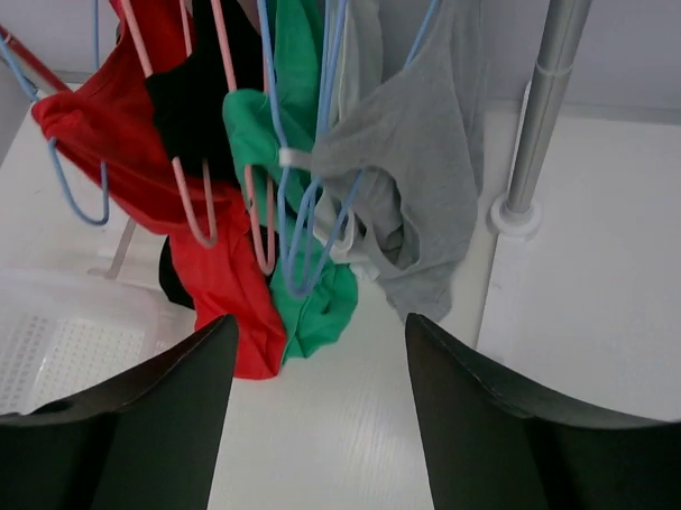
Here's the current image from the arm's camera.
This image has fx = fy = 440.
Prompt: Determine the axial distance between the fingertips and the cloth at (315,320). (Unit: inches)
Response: 7.6 inches

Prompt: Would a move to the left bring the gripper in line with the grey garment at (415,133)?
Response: no

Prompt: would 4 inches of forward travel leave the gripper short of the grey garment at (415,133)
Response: yes

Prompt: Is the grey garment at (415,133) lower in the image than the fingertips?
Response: no

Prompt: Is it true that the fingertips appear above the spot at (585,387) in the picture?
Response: yes

